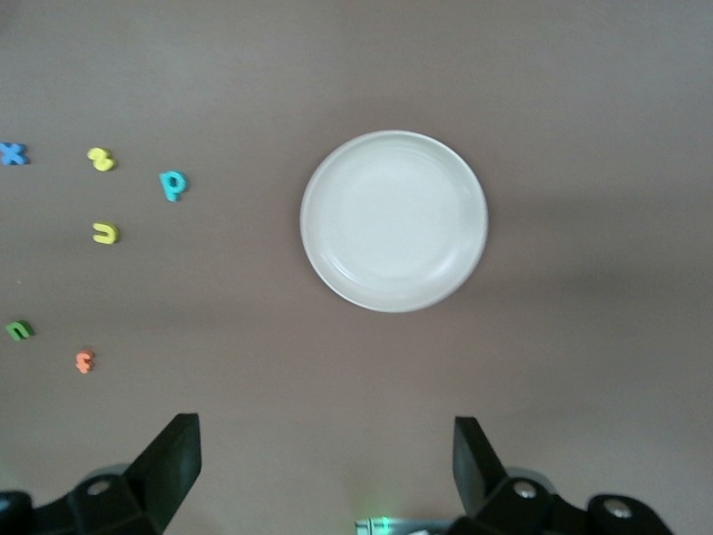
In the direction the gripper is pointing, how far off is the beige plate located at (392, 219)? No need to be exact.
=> 33 cm
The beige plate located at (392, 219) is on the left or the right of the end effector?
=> right
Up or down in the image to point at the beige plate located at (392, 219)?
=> up
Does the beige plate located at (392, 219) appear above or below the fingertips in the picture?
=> above
